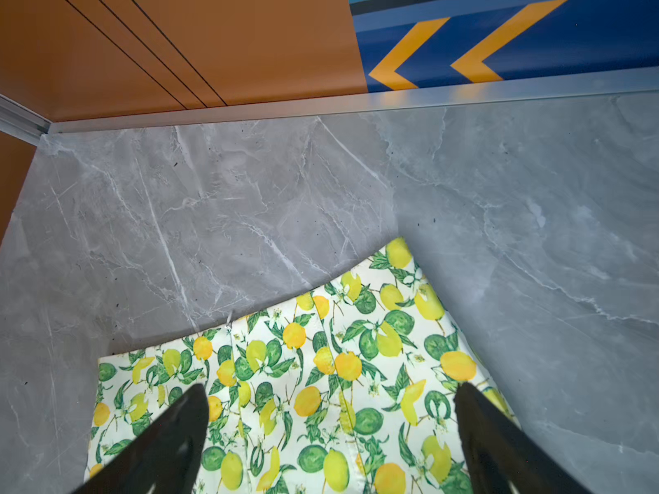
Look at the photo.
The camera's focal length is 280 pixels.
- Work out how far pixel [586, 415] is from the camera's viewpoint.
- 191 mm
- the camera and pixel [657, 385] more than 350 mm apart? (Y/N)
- N
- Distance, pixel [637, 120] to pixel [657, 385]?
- 185 mm
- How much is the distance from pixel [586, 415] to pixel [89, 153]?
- 644 mm
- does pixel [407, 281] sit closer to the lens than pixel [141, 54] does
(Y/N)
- Y
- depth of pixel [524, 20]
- 227 mm
